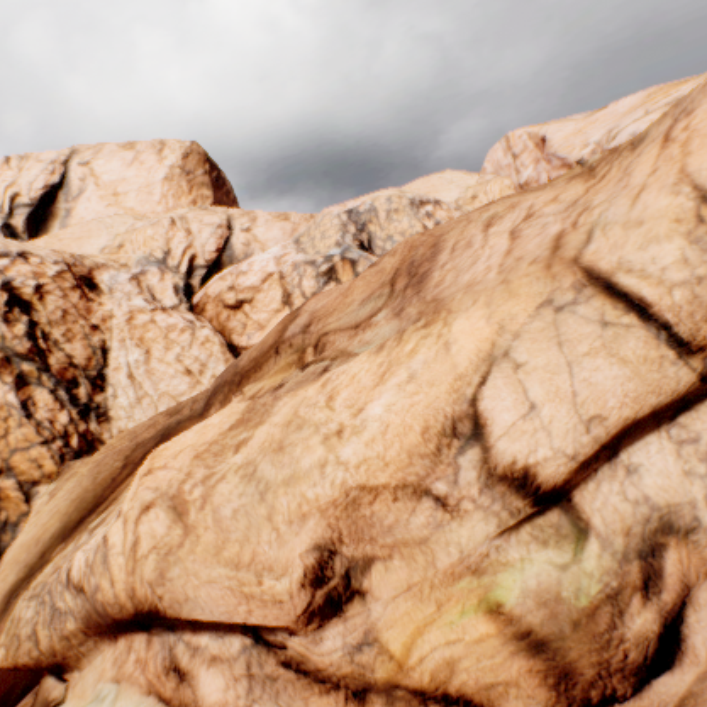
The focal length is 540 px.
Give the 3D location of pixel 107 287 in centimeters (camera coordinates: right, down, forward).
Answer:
(-1678, -446, 3667)

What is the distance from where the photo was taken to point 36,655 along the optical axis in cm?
799

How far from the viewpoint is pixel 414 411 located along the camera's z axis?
19.5 feet

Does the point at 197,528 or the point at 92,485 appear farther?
the point at 92,485

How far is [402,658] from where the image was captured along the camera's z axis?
5916 mm

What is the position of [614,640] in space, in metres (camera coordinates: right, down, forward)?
(2.61, 2.88, 5.43)

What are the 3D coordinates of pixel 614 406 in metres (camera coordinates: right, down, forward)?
(2.84, 0.58, 5.97)

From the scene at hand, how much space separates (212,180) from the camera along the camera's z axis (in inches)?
2777

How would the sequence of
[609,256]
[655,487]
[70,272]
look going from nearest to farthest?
[655,487]
[609,256]
[70,272]

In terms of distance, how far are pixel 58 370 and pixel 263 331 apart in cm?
1347

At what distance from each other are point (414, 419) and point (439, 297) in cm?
242

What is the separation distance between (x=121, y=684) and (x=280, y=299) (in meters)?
33.1

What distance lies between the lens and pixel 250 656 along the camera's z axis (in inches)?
244

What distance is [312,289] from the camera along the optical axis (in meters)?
38.6

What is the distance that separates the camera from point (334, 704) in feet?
20.6

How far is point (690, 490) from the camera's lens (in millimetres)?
5904

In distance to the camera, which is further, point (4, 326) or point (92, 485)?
point (4, 326)

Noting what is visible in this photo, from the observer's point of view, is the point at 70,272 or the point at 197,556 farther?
the point at 70,272

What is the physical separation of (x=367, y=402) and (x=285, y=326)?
465 cm

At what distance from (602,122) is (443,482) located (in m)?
46.9

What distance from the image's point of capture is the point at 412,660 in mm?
5883

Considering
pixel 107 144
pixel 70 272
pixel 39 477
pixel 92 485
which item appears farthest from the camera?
pixel 107 144

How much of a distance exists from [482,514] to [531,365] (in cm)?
174
